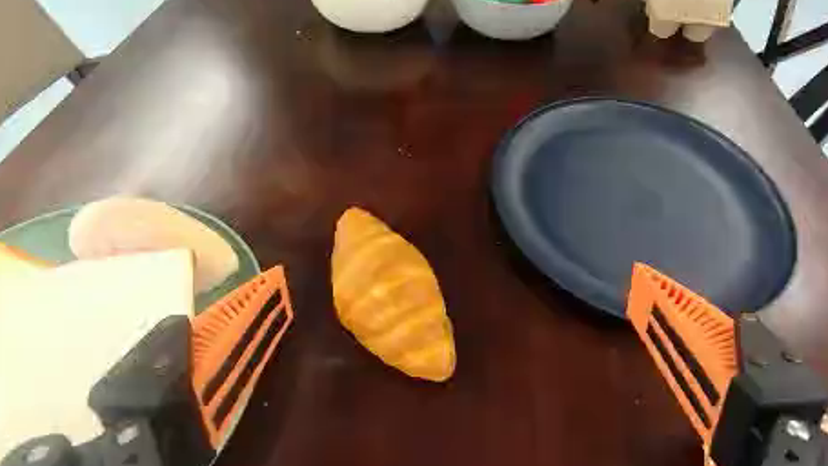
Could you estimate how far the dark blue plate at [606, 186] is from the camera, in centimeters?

39.9 cm

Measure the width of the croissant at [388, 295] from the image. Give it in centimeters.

6.4 cm

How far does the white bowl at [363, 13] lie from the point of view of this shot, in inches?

19.9 in

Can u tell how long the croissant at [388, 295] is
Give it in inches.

4.5 in

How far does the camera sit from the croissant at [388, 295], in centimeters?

27.3 cm

